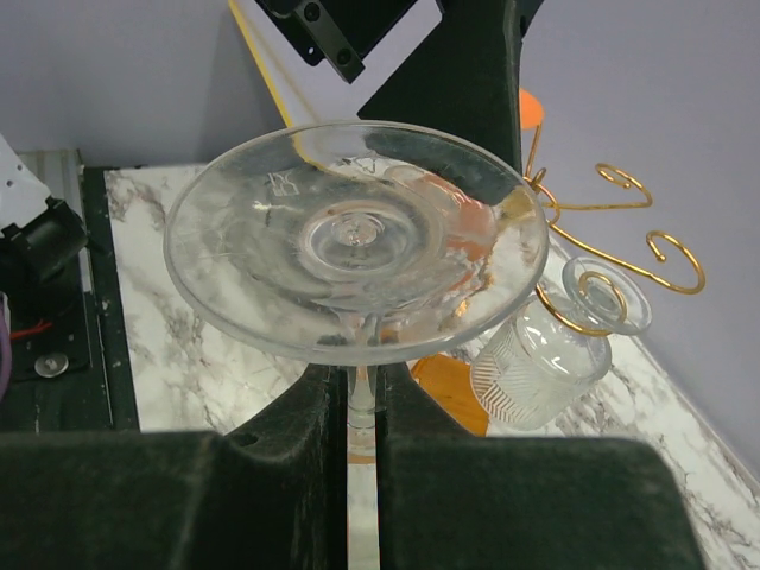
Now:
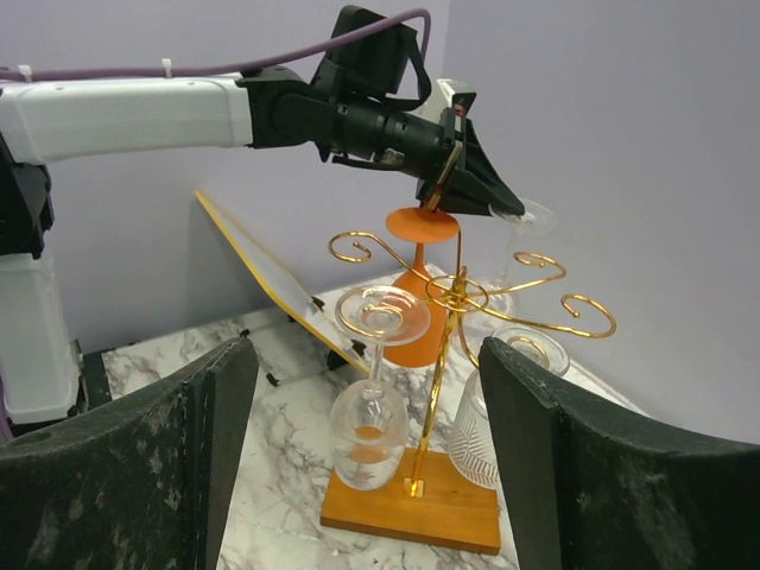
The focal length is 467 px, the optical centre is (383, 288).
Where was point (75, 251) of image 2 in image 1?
[80, 42]
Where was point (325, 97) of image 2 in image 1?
moved
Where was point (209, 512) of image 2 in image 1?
on the gripper
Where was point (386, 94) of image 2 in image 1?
moved
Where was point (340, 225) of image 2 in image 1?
hidden
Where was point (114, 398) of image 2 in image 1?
[113, 223]
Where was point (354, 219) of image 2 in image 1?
hidden
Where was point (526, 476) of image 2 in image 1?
on the gripper
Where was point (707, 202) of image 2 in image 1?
out of view
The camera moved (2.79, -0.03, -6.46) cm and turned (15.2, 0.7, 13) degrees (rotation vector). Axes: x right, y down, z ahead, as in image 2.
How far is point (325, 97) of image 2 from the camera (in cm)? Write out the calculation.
Match in image 1: it moved, so can't triangulate
Depth: about 41.1 cm
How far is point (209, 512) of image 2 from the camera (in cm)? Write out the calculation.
Match in image 1: it moves with the camera, so can't triangulate
Depth: about 10.8 cm
